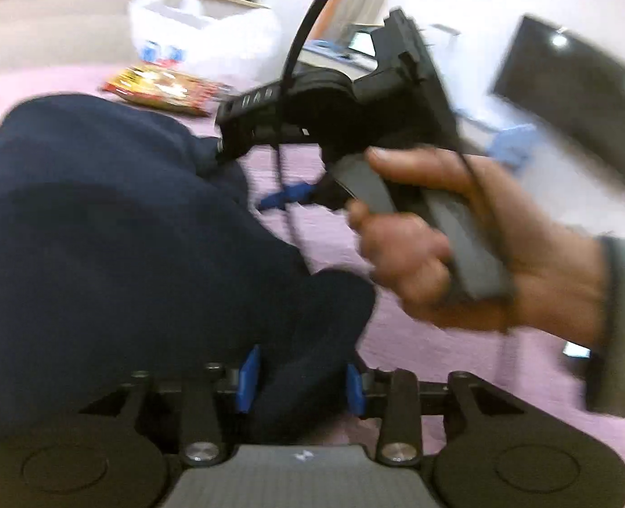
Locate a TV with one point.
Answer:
(583, 100)

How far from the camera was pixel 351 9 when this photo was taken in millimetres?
1818

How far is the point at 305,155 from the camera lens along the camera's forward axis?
0.576 m

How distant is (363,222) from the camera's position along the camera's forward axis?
176mm

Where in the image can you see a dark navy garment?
(92,231)

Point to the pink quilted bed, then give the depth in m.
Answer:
(431,357), 0.259 m

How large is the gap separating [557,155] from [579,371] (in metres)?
1.434

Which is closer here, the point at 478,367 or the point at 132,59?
the point at 478,367

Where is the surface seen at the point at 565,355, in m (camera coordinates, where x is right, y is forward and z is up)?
(0.337, 0.339, -0.129)

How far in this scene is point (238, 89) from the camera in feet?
2.453

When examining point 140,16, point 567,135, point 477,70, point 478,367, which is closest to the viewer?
point 478,367

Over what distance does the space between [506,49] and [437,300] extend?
183.9 cm

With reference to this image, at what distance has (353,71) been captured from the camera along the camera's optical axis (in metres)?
1.500

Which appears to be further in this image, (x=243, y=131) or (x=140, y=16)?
(x=140, y=16)

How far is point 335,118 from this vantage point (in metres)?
0.187

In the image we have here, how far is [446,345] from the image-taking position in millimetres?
278

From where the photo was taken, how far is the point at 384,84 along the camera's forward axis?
17.2cm

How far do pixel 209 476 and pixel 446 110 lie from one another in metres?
0.199

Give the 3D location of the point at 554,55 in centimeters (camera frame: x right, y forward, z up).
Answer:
(118.7, 111.1, 98.4)

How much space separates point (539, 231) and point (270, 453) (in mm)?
155
